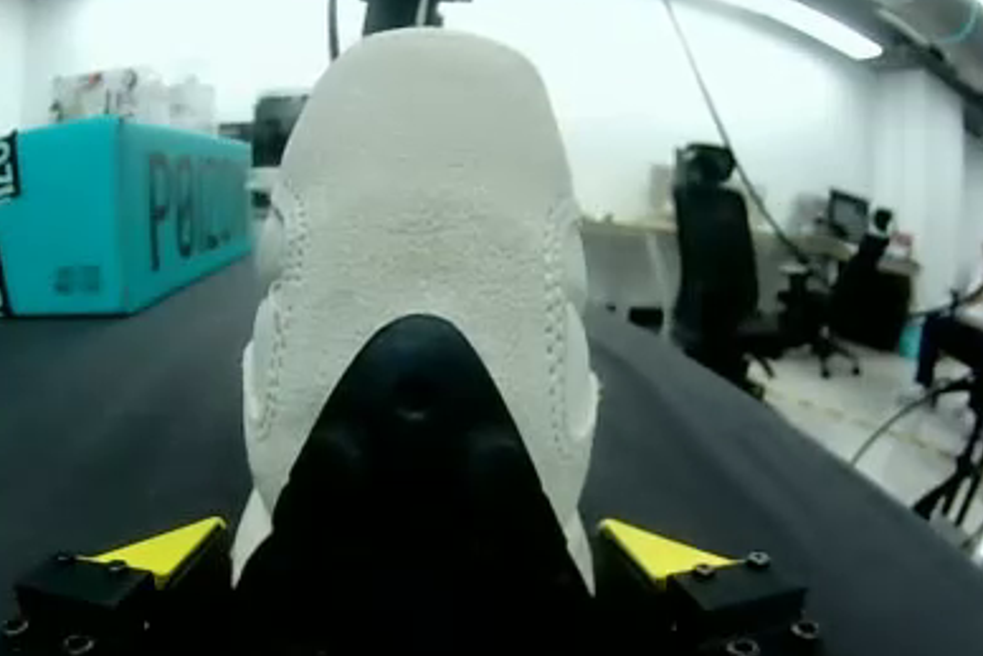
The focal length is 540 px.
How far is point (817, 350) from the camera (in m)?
2.733
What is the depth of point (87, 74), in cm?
277.1
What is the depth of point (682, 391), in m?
0.262
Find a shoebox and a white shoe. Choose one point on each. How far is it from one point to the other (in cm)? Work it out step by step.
Shoebox: pixel (100, 214), depth ≈ 35.0 cm
White shoe: pixel (421, 198), depth ≈ 7.6 cm
Difference across the image ≈ 25.2 cm
Depth difference = 35.0 − 7.6 = 27.4 cm
Distance = √(difference across the image² + depth difference²) = √(25.2² + 27.4²) = 37.2 cm
